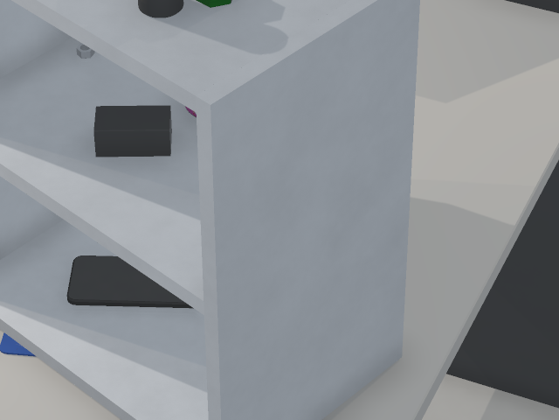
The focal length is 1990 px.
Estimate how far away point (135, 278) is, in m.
2.122
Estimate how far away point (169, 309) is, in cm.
209.8
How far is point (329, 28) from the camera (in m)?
1.692
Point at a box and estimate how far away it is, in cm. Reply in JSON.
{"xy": [133, 130], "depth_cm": 190.5}
